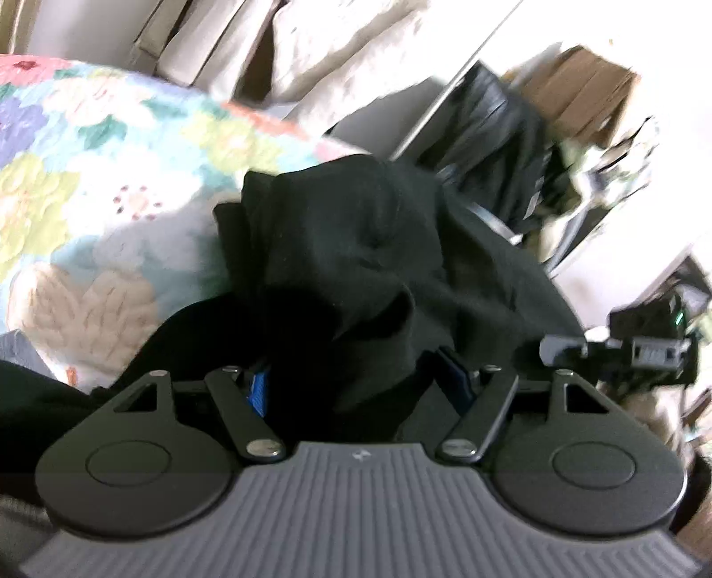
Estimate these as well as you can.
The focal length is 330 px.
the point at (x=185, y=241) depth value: 8.7 in
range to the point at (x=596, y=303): 104.4 in
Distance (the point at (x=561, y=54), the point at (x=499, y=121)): 28.0 in
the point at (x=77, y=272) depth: 5.8 in
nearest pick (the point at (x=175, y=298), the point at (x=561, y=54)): The point at (x=175, y=298)
